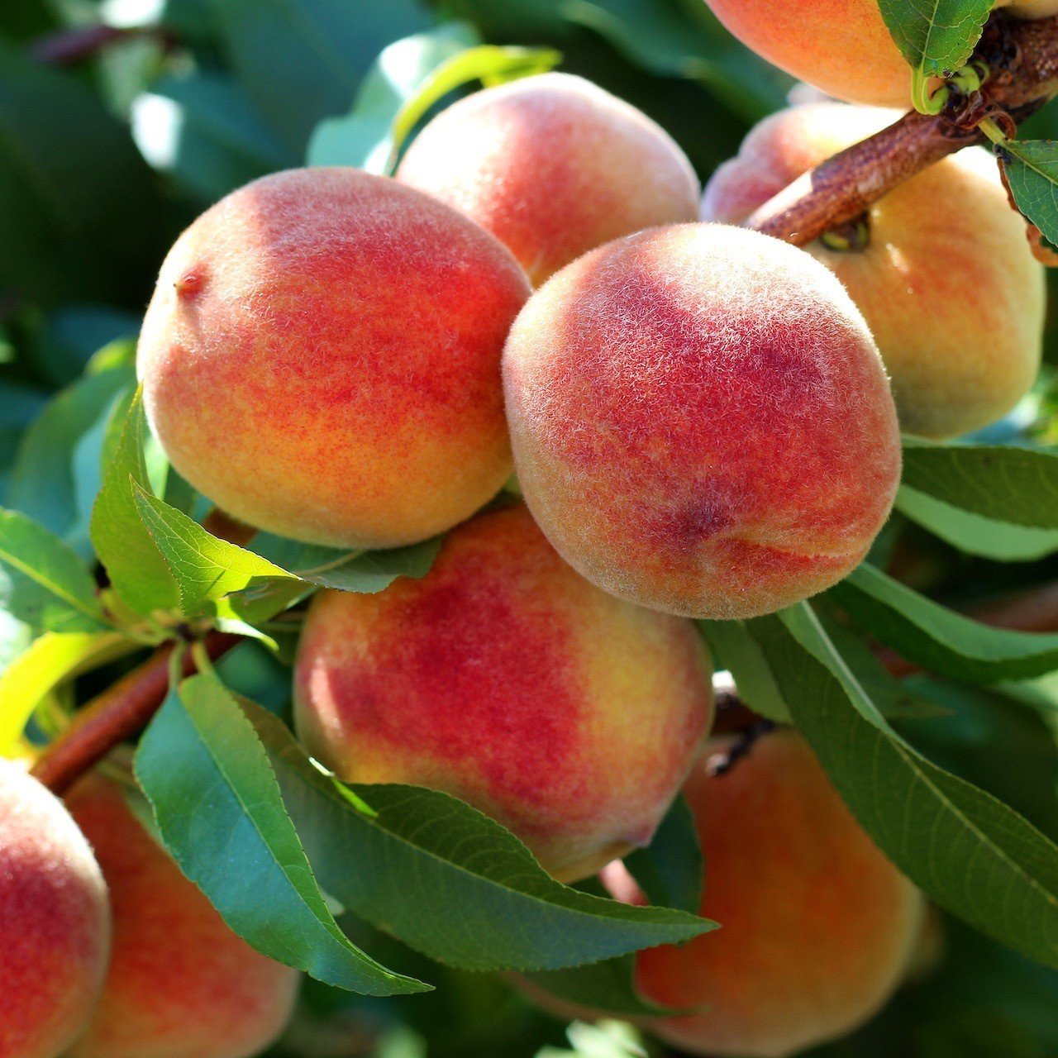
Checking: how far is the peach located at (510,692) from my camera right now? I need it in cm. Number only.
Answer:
32.7
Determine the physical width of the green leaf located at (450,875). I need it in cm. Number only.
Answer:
2.4
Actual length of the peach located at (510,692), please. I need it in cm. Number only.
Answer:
6.9
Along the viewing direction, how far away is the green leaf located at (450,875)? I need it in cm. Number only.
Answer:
32.7
